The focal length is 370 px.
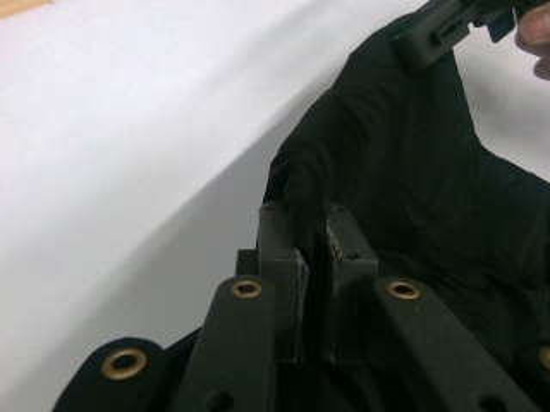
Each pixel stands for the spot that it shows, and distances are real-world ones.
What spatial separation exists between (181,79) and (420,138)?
0.495 feet

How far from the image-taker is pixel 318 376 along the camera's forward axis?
90mm

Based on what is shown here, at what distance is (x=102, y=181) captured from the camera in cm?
18.7

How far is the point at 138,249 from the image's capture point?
0.17 m

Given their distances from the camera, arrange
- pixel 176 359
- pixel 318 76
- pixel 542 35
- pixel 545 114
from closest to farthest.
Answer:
pixel 176 359, pixel 542 35, pixel 318 76, pixel 545 114

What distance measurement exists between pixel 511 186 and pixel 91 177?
0.25 m

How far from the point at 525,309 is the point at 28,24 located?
0.34 metres

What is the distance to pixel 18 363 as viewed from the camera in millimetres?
140

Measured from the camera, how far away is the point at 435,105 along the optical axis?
0.732ft

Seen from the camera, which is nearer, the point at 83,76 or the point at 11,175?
the point at 11,175

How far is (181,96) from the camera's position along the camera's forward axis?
228 mm

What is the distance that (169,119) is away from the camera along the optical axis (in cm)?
21.6

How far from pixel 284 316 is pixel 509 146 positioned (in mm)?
269

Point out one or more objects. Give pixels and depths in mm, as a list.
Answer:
- cloth [420,206]: 211 mm

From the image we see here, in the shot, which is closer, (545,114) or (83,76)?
(83,76)

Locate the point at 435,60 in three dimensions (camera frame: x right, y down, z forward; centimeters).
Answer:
(9.5, -8.5, 22.0)

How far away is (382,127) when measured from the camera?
203 mm

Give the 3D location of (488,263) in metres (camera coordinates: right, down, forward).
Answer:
(0.118, 0.032, 0.207)
